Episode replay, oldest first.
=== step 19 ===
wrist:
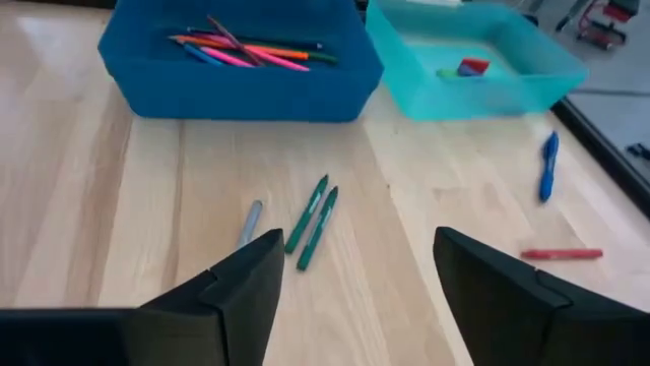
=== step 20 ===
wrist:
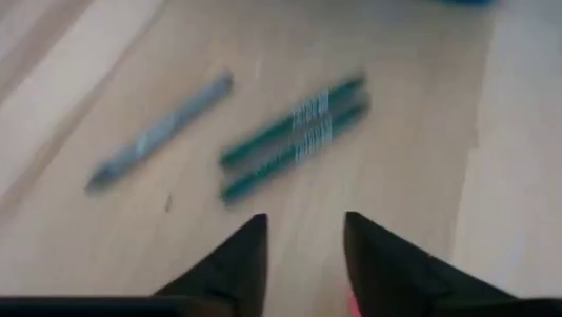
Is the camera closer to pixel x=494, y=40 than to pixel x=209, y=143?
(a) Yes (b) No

b

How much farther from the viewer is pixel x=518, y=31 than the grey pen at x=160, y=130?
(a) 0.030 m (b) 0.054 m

a

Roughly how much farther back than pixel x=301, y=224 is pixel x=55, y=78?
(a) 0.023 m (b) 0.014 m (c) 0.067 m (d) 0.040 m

d

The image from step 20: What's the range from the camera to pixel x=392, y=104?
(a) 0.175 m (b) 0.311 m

a

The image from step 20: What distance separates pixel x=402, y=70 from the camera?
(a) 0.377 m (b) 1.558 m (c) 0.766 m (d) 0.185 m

d

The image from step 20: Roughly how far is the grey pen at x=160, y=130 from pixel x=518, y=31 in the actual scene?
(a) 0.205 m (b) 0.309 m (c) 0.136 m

a

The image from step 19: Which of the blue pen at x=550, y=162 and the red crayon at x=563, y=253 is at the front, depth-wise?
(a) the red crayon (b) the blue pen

a

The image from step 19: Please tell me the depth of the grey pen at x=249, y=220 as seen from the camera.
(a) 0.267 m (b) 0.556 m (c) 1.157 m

a

